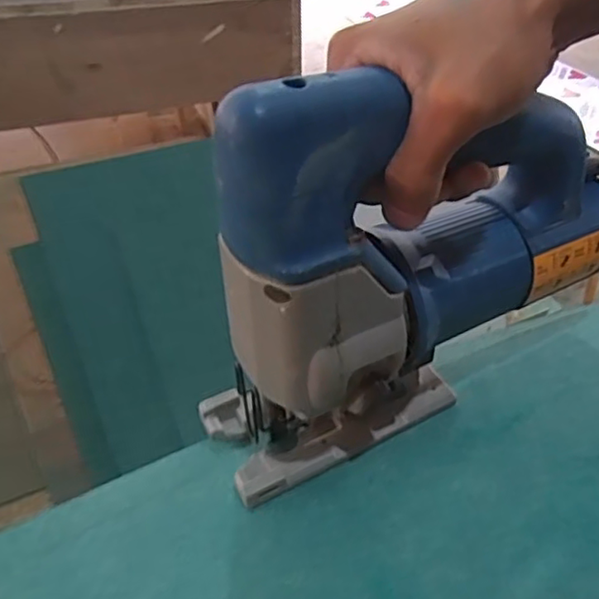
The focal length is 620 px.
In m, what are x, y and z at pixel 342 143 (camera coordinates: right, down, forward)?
(0.017, -0.061, 0.234)

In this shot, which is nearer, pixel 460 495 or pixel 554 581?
pixel 554 581

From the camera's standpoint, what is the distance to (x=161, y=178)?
1083 millimetres

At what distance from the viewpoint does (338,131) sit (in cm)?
23.3

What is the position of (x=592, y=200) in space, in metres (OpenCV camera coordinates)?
(0.178, -0.060, 0.351)

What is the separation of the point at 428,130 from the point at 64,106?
930 mm

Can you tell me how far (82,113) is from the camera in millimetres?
1041

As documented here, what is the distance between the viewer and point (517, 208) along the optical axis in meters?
0.328

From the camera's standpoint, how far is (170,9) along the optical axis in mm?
979

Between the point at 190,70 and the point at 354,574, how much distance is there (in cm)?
94.3

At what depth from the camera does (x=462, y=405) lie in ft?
1.206

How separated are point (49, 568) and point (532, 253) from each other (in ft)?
0.921

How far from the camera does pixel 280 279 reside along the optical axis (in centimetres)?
24.8

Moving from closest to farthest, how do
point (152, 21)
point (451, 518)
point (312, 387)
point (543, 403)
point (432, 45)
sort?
point (432, 45)
point (312, 387)
point (451, 518)
point (543, 403)
point (152, 21)

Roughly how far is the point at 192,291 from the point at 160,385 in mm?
173

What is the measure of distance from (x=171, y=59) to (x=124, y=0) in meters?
0.111

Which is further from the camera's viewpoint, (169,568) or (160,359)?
(160,359)

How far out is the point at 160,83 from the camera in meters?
1.056

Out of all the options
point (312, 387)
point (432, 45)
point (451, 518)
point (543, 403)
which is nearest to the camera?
point (432, 45)

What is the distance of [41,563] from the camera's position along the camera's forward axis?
1.024ft

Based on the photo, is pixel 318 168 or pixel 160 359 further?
pixel 160 359

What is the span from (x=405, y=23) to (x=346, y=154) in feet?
0.193

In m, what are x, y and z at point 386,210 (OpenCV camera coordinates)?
(0.039, -0.039, 0.265)
